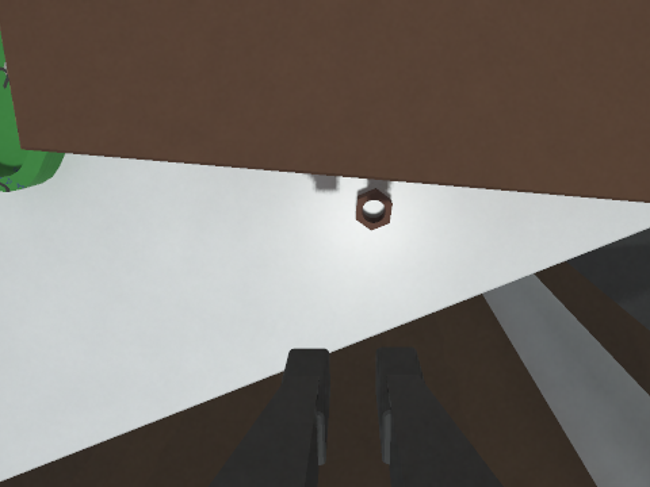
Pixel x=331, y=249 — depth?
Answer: 21.1 centimeters.
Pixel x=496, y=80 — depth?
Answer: 9.1 centimeters.
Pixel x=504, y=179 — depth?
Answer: 9.8 centimeters.
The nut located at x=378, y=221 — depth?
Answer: 19.7 centimeters.
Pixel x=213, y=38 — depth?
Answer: 9.4 centimeters.
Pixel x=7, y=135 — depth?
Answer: 20.3 centimeters.
